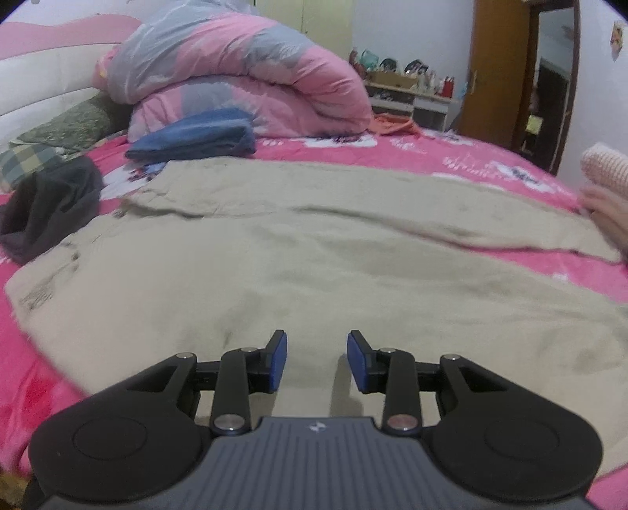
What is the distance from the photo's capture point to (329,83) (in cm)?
62.8

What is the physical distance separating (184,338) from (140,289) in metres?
0.062

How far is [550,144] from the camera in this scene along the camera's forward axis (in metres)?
2.265

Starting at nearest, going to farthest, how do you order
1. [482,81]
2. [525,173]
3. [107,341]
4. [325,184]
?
[107,341]
[325,184]
[525,173]
[482,81]

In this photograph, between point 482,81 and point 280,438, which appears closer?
point 280,438

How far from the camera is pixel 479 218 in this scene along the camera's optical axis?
39.1 cm

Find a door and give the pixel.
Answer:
(499, 67)

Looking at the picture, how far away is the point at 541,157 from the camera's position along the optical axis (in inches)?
94.14

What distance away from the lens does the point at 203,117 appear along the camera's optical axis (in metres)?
0.591

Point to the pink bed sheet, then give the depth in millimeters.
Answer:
(432, 157), 672 millimeters

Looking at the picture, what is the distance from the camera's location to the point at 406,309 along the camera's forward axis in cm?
21.8

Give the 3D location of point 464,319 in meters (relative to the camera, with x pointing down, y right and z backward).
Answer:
(0.041, 0.119, -0.213)

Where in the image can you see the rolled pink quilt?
[243,82]

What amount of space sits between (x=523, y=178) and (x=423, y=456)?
37.08 inches

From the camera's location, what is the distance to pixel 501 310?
0.222 metres

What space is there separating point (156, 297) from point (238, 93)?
652mm

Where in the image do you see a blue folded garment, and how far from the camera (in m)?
[192,135], 0.499 m

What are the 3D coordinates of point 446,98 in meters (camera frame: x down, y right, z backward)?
(-1.324, 1.017, -1.843)

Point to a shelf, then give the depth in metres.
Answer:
[413, 92], 1.846 metres

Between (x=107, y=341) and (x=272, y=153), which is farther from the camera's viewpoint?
(x=272, y=153)

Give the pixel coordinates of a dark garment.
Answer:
(47, 204)

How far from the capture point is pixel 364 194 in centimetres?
40.9

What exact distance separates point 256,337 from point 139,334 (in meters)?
0.077
